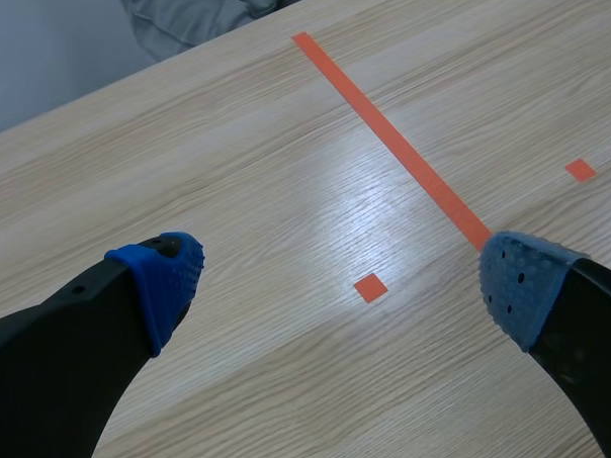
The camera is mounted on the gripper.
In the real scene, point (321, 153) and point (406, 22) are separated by 221 millimetres, point to point.
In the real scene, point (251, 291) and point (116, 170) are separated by 213 millimetres, point to point.
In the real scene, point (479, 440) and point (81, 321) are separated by 271 millimetres, point to point.
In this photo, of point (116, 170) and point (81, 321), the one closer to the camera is point (81, 321).
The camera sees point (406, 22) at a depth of 478 millimetres.
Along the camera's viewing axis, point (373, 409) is 275 millimetres out.
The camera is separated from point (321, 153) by 395 millimetres.
